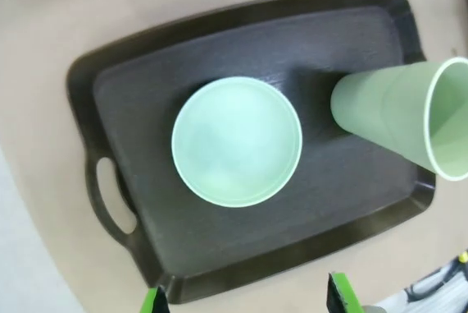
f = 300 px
Which is nearer to us in this shot, the light blue bowl or the pale green tumbler at (424, 109)?
A: the pale green tumbler B: the light blue bowl
A
Estimate the distance that separates the pale green tumbler at (424, 109) and the light blue bowl at (237, 133).
A: 76.1 centimetres B: 37.3 centimetres C: 18.3 centimetres
C
The light blue bowl — how wide is it in reality?
A: 11.4 centimetres B: 7.3 centimetres C: 17.8 centimetres D: 27.9 centimetres
A
